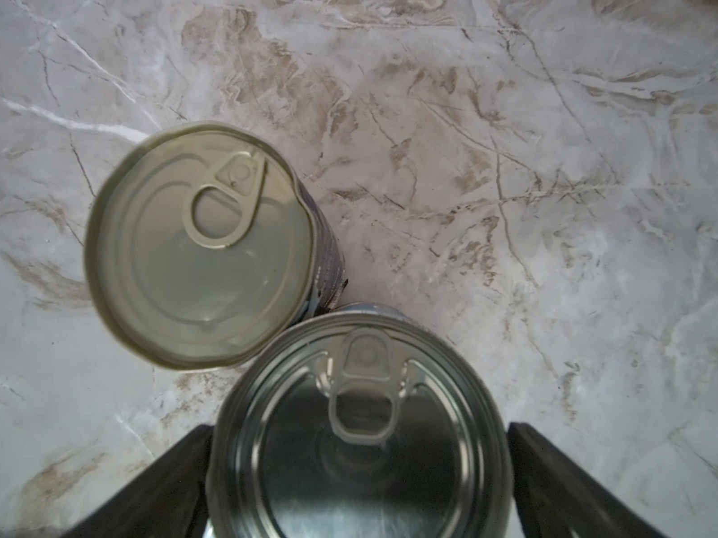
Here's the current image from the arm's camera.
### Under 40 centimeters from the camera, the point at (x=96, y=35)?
Yes

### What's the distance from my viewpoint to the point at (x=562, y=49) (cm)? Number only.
20.7

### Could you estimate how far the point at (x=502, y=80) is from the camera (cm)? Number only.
20.7

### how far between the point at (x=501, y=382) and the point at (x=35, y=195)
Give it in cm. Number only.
33.6

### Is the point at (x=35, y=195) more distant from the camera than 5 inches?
Yes

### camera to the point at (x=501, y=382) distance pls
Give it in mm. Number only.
192

